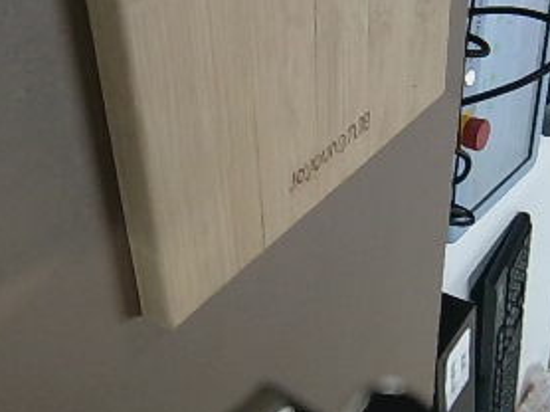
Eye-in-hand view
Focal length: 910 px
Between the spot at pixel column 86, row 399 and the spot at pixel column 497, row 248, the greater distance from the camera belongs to the spot at pixel column 497, row 248.
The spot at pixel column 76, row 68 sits 0.30 meters from the camera.
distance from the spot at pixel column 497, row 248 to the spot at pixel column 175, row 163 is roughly 0.81 meters
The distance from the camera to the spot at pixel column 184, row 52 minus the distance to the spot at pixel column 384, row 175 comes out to -0.21 meters.
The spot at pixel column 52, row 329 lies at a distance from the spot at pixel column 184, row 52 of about 0.11 meters.
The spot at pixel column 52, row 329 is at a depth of 0.33 meters.
